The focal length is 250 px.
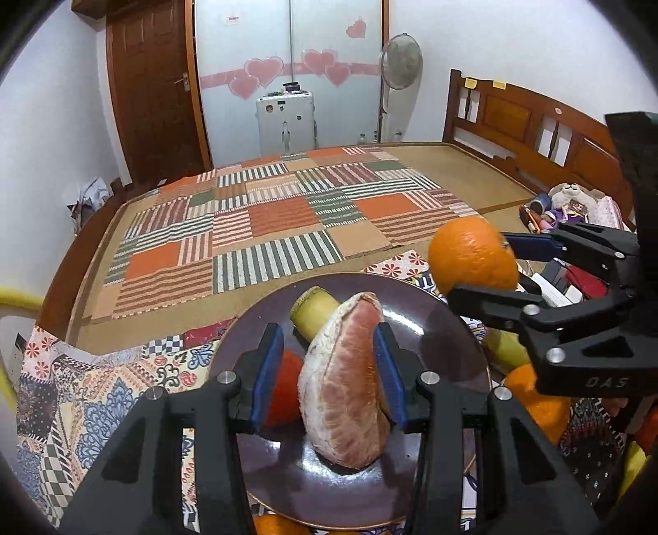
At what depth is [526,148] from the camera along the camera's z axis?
0.871 metres

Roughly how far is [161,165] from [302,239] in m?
2.266

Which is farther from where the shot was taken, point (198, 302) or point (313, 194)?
point (313, 194)

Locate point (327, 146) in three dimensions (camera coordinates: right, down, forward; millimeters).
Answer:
(-16, -988, 1941)

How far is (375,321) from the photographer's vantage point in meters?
0.138

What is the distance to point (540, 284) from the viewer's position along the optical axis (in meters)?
0.407

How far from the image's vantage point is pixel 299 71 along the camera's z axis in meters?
1.459

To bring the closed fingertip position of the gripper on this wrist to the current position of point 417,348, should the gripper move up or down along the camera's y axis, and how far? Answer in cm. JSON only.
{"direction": "down", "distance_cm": 2.8}

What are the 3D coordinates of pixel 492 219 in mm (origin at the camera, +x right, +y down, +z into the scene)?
(532, -150, 694)

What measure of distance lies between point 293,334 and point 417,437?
11.7 cm

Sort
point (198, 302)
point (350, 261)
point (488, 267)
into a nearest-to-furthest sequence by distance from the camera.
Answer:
point (488, 267) → point (198, 302) → point (350, 261)

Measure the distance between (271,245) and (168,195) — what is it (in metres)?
0.632

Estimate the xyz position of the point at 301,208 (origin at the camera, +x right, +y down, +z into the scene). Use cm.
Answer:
(-8.2, -16.6, 72.0)

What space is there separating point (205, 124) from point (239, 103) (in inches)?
11.54

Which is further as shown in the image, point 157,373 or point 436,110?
point 436,110

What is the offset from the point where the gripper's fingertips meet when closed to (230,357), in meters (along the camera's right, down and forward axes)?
(-0.071, 0.031, 0.033)

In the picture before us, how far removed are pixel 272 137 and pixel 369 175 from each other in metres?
0.883

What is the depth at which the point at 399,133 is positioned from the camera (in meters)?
1.868

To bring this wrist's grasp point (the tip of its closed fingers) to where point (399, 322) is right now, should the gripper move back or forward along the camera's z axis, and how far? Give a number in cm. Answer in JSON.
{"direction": "forward", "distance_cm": 6.2}

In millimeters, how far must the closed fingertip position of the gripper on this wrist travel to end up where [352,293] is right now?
82

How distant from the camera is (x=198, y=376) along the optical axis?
0.170 m

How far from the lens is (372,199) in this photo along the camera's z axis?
0.750 metres

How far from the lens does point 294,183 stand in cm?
85.0

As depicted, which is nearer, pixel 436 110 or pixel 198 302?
pixel 198 302

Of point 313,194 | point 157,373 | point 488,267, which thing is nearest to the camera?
point 488,267

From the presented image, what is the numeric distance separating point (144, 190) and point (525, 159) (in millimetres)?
3110

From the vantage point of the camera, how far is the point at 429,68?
125.2 cm
